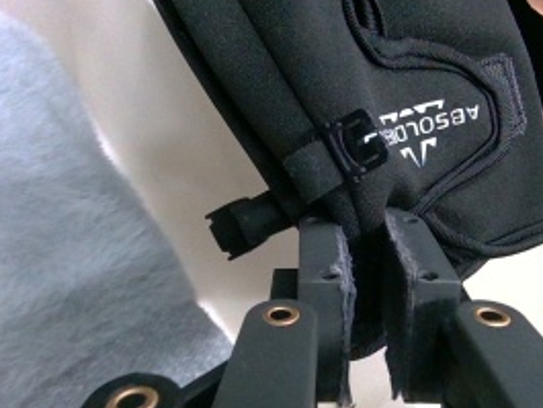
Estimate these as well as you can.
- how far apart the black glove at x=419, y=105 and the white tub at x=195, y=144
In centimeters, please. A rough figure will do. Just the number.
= 13
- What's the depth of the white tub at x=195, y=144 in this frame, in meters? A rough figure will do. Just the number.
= 0.22
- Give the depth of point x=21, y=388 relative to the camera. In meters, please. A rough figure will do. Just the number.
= 0.15
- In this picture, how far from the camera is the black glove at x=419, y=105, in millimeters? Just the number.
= 114
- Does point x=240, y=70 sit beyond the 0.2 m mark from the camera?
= no
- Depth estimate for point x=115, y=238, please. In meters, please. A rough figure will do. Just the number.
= 0.17
